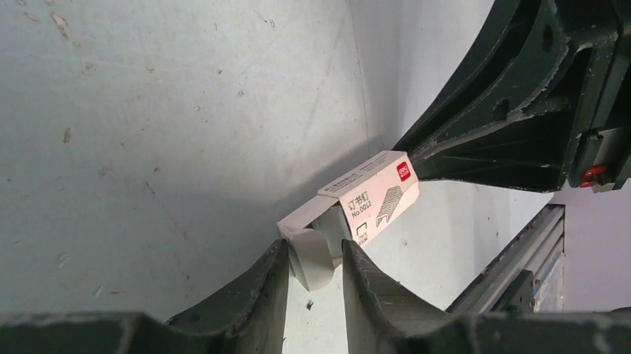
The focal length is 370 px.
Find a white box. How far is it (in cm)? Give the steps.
Location: (355, 207)
Edges: (327, 185), (370, 239)
Apparent size = sqrt((370 - 327)**2 + (239 - 185)**2) = 69 px
Actual size ~ 3.2 cm
Distance from the camera = focal length * actual size / apparent size = 370 * 3.2 / 69 = 17.2 cm
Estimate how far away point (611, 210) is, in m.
0.525
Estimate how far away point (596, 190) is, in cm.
15.8
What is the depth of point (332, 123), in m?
0.174
